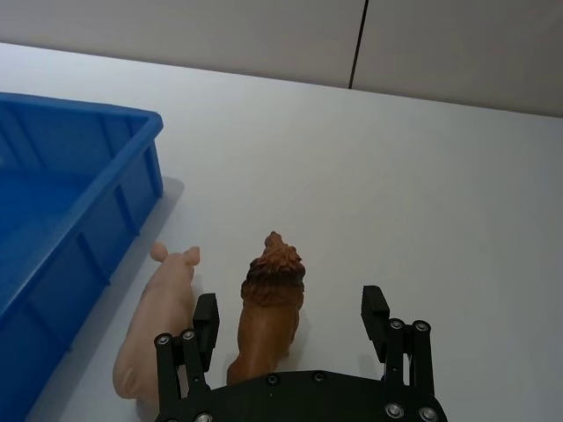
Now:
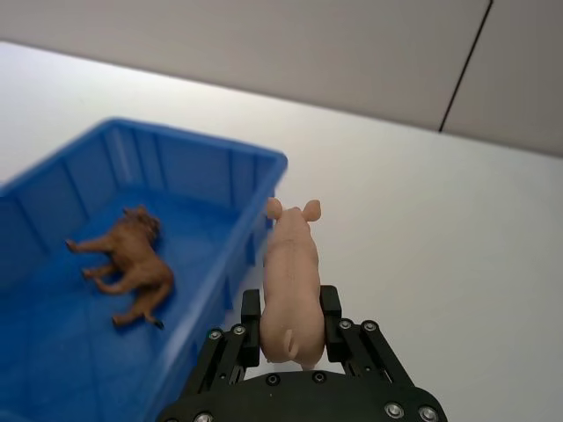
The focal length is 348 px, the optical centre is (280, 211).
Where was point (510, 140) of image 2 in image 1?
[415, 92]
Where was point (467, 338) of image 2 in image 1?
[357, 280]
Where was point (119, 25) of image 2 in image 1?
out of view
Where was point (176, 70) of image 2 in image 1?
[69, 46]
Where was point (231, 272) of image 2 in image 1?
[94, 240]
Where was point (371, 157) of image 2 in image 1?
[276, 118]
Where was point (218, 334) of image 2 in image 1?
on the gripper
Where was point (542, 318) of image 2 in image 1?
[430, 253]
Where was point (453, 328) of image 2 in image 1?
[343, 273]
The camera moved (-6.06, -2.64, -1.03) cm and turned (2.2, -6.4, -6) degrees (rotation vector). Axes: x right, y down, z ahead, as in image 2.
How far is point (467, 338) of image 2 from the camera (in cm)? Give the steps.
Same point in image 1: (357, 280)
Lens distortion: small
Corrected for the turn = (357, 280) rotated by (-2.2, 6.4, 6) degrees = (391, 306)
Shift in x = 391 − 467 = -76 px
Pixels from centre = 391 − 280 = 111 px
Depth = (focal length × move right − pixels from centre × move ahead) ÷ shift = (348 × (-6.06) − 111 × (-1.03)) ÷ (-76) = (-2108.88 − (-114.33)) ÷ (-76) = -1994.55 ÷ (-76) = 26.2 cm
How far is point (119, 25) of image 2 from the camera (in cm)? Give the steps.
Same point in image 1: out of view, so can't triangulate
Depth ≈ 55.4 cm
